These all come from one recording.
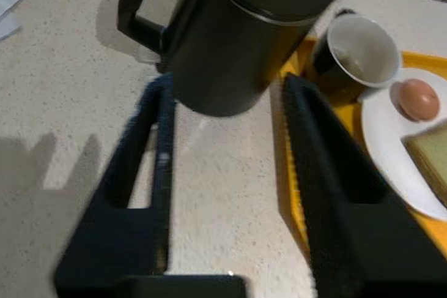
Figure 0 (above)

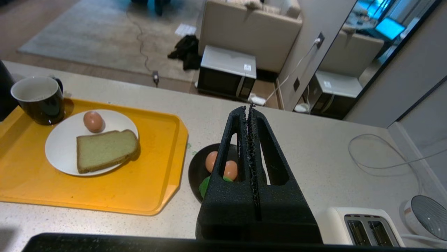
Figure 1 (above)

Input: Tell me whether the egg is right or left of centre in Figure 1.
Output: left
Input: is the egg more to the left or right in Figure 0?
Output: right
